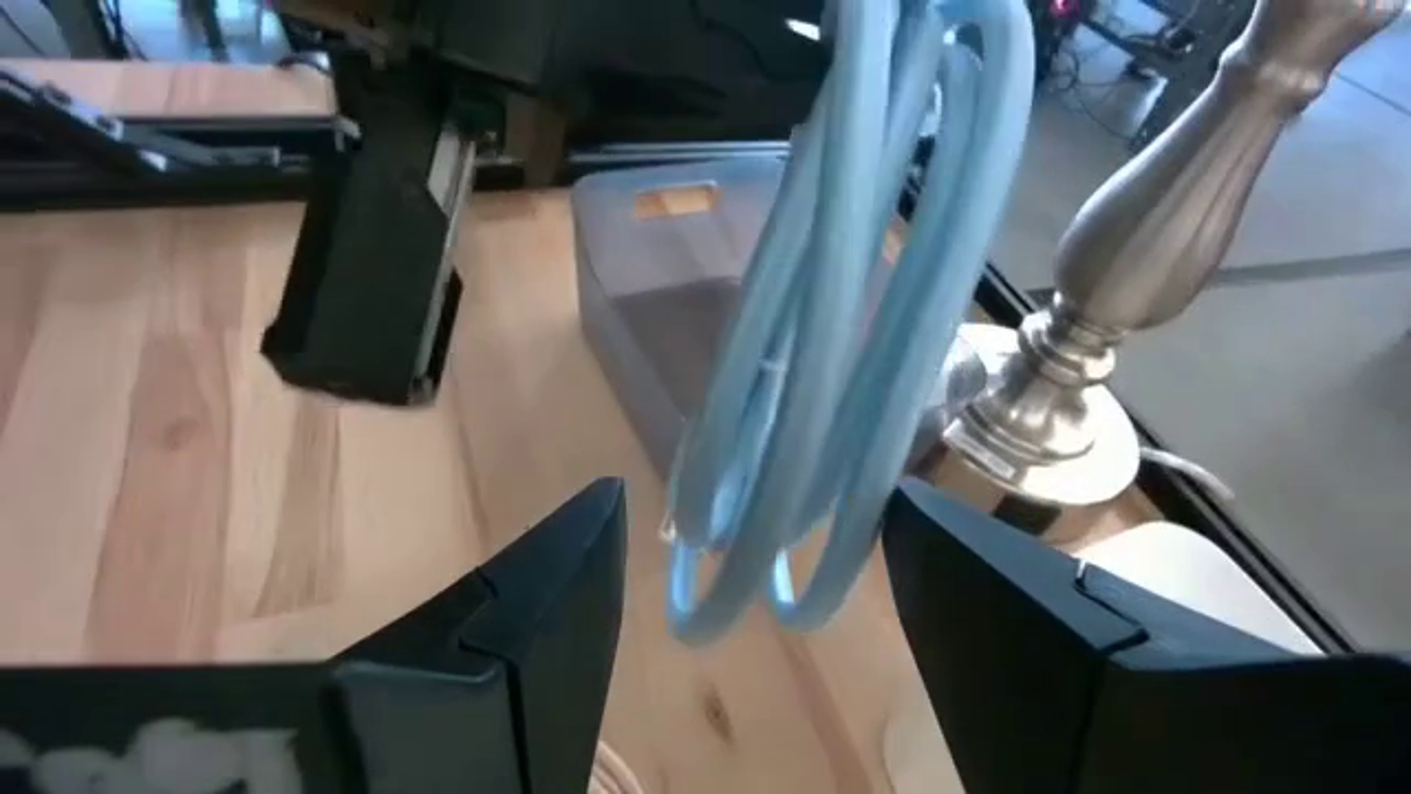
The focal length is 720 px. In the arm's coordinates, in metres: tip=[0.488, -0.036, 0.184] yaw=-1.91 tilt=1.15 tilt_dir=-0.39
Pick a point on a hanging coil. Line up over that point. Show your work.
Hanging coil: at (849, 331)
Where the gripper would land: (771, 515)
Error right in the image ~ 0.006 m
Error up in the image ~ 0.010 m
Image right, in the arm's axes = (cos(yaw), sin(yaw)) = (cos(-1.91), sin(-1.91)) = (-0.333, -0.943)
Image up, in the arm's axes = (-sin(yaw), cos(yaw)) = (0.943, -0.333)
Move = error right * image right + error up * image up = 0.006 * (-0.333, -0.943) + 0.010 * (0.943, -0.333) = (0.007, -0.009) m
Goal = tip + move = (0.488, -0.036) + (0.007, -0.009) = (0.495, -0.045) m
Distance to move = sqrt(0.007**2 + (-0.009)**2) = 0.011 m
Already lined up (within 0.02 m)? 0.011 < 0.02, so yes
